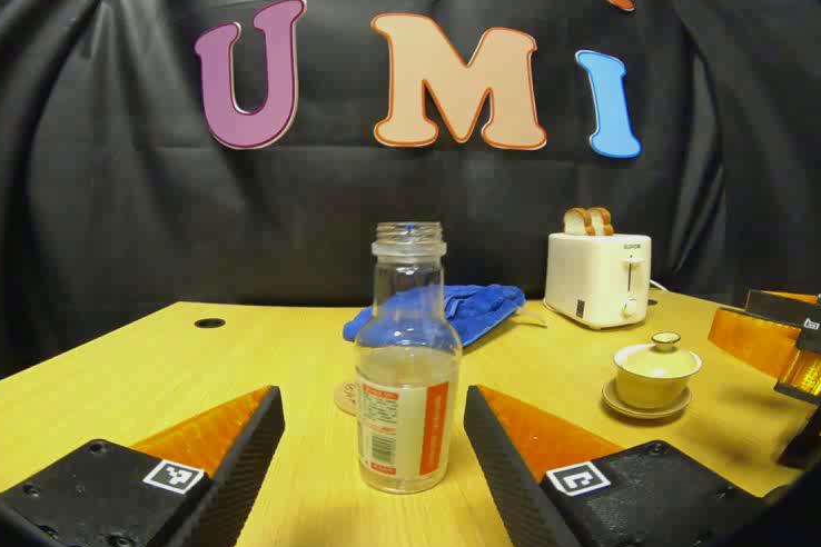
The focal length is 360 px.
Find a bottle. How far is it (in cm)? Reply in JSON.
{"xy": [405, 340], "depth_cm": 16.7}
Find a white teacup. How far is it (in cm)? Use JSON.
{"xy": [658, 368], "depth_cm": 20.2}
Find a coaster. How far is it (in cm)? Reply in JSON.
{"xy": [617, 405], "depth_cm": 21.7}
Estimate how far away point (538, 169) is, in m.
0.614
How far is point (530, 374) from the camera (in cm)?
34.1
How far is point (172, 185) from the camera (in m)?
0.590
